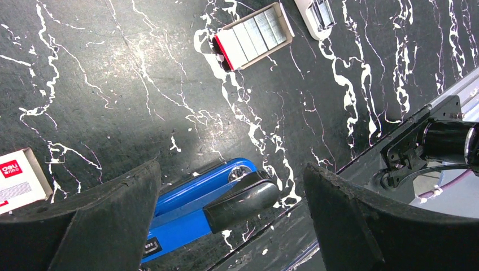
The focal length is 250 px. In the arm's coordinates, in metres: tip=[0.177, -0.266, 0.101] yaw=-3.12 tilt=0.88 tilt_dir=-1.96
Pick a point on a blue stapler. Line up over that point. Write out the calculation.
Blue stapler: at (226, 195)
Where the gripper would land: (191, 149)
Gap right in the image ≈ 0.014 m
Gap up in the image ≈ -0.031 m
Image right, in the arm's axes = (cos(yaw), sin(yaw)) = (cos(-3.12), sin(-3.12)) = (-1.000, -0.022)
Image up, in the arm's axes = (-sin(yaw), cos(yaw)) = (0.022, -1.000)
Move = gap right · image right + gap up · image up = 0.014 · (-1.000, -0.022) + (-0.031) · (0.022, -1.000) = (-0.015, 0.031) m
Goal = tip + move = (0.177, -0.266) + (-0.015, 0.031) = (0.162, -0.235) m
Length of the move = √((-0.015)² + 0.031²) = 0.034 m
Lined up before the move (within 0.02 m)? 0.034 ≥ 0.02, so no
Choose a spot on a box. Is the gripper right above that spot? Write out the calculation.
Box: at (25, 188)
Where the gripper would land: (191, 149)
Gap right in the image ≈ -0.120 m
Gap up in the image ≈ -0.018 m
Image right, in the arm's axes = (cos(yaw), sin(yaw)) = (cos(-3.12), sin(-3.12)) = (-1.000, -0.022)
Image up, in the arm's axes = (-sin(yaw), cos(yaw)) = (0.022, -1.000)
Move = gap right · image right + gap up · image up = -0.120 · (-1.000, -0.022) + (-0.018) · (0.022, -1.000) = (0.120, 0.021) m
Goal = tip + move = (0.177, -0.266) + (0.120, 0.021) = (0.297, -0.245) m
Length of the move = √(0.120² + 0.021²) = 0.122 m
Lined up (within 0.02 m)? 0.122 ≥ 0.02, so no
